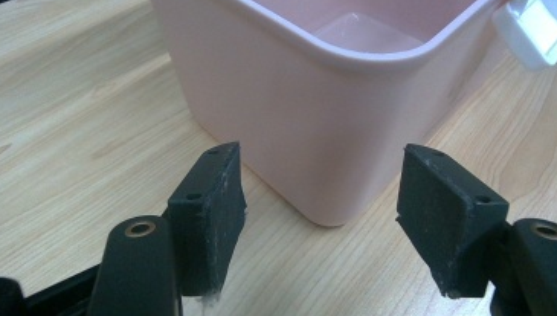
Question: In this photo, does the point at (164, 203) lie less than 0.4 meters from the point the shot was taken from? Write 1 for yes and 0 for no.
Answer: 1

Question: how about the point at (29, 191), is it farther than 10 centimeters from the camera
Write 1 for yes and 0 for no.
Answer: 1

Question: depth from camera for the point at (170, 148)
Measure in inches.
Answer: Depth: 9.3 inches.

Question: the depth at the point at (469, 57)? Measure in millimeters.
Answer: The depth is 151 millimeters.

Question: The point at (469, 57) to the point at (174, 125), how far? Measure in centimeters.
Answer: I get 19.5 centimeters.

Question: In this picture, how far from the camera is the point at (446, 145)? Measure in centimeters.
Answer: Somewhere near 23.4 centimeters.

